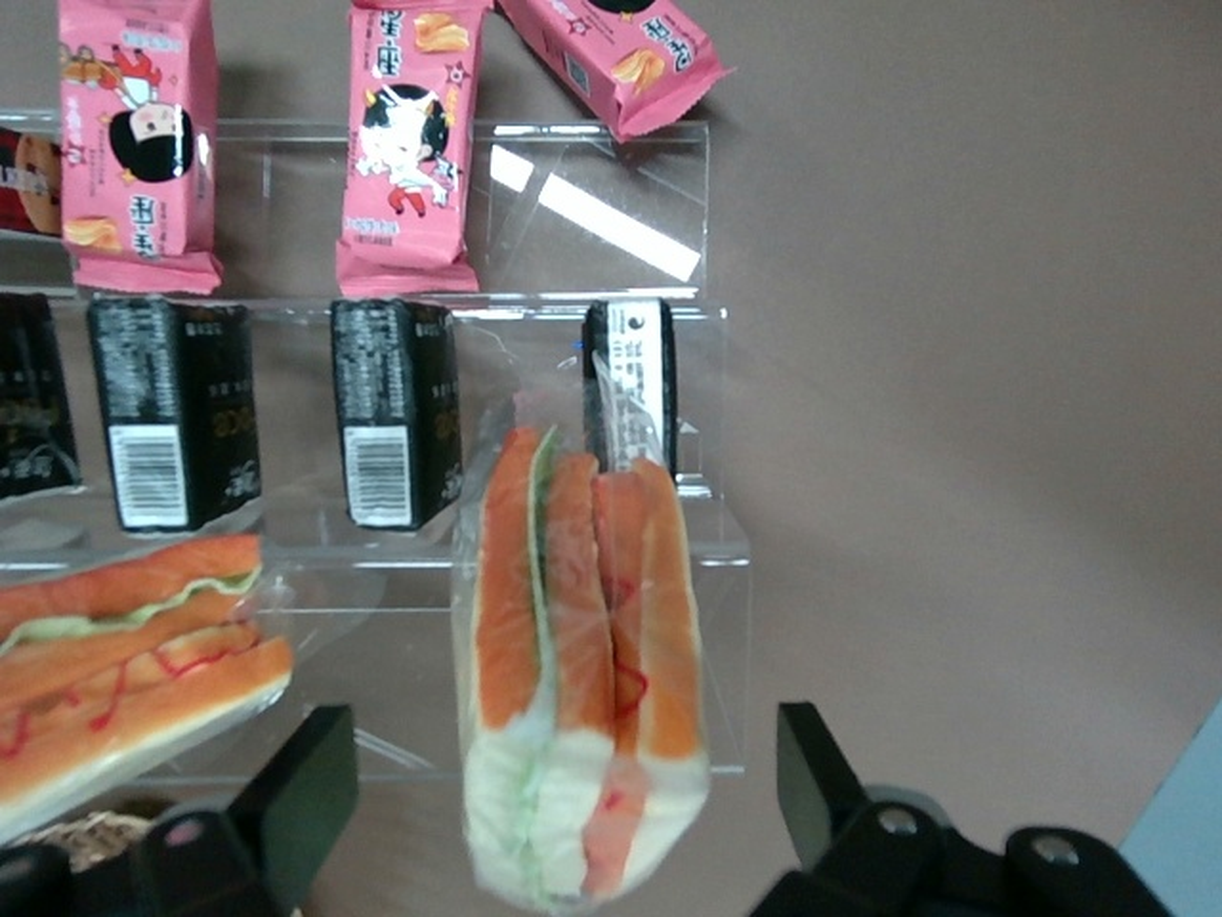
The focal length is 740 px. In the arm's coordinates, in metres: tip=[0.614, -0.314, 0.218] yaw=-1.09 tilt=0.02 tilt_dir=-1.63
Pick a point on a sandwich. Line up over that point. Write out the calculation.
Sandwich: pixel (573, 669)
Spot straight below the gripper: (573, 712)
Error right in the image ≈ 0.002 m
Error up in the image ≈ 0.016 m
Image right, in the arm's axes = (cos(yaw), sin(yaw)) = (cos(-1.09), sin(-1.09)) = (0.462, -0.887)
Image up, in the arm's axes = (-sin(yaw), cos(yaw)) = (0.887, 0.462)
Move = error right × image right + error up × image up = 0.002 × (0.462, -0.887) + 0.016 × (0.887, 0.462) = (0.015, 0.006) m
New position = tip + move = (0.614, -0.314) + (0.015, 0.006) = (0.629, -0.308) m
Length of the move = √(0.015² + 0.006²) = 0.016 m
Already lined up (within 0.02 m)? 0.016 < 0.02, so yes
